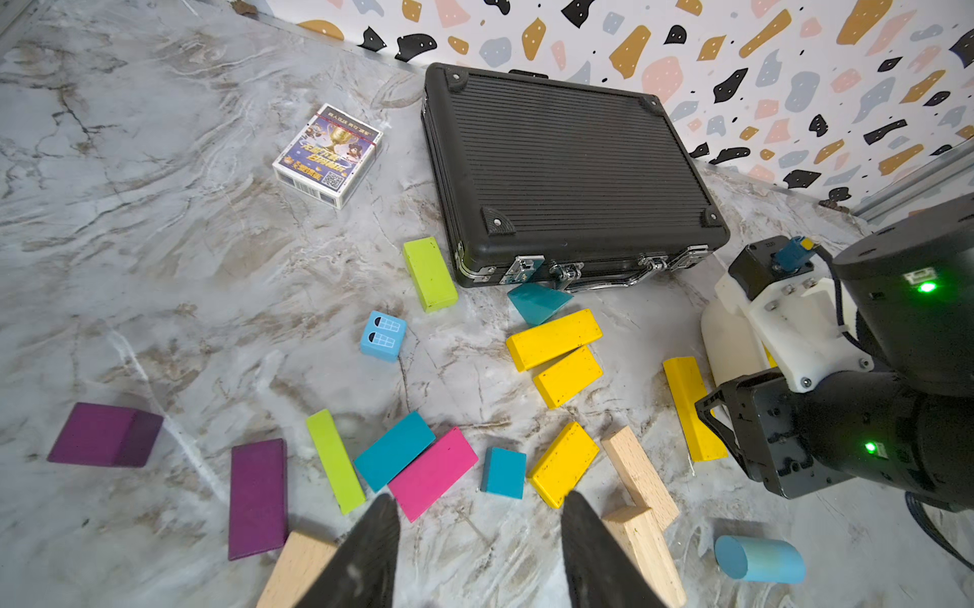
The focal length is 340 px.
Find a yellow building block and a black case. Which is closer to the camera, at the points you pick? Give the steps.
Yellow building block: at (573, 450), depth ≈ 27.3 cm
Black case: at (576, 197), depth ≈ 31.4 cm
Depths: 27.3 < 31.4
Closer to the camera: yellow building block
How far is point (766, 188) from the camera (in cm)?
54.2
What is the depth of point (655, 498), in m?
0.278
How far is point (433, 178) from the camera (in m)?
0.356
